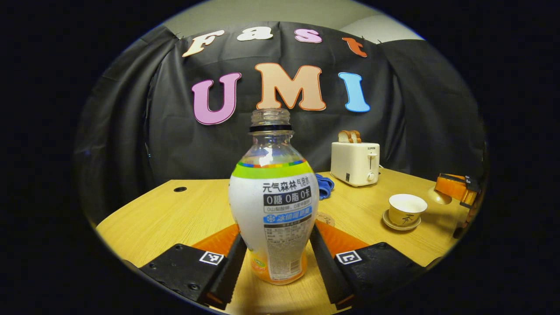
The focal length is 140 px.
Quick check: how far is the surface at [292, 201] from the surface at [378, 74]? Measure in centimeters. Approx. 119.2 cm.
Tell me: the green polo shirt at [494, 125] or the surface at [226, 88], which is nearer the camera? Can't see any green polo shirt.
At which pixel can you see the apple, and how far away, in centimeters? Not in this picture.
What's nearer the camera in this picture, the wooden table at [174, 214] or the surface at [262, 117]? The surface at [262, 117].
